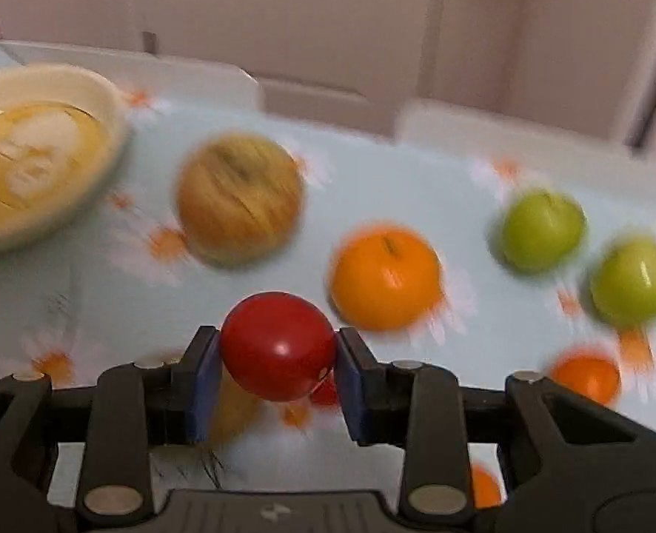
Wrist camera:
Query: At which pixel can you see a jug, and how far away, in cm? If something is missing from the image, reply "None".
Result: None
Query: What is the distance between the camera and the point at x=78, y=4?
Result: 112 cm.
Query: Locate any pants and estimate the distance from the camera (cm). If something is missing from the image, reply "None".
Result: None
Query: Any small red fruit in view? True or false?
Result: True.
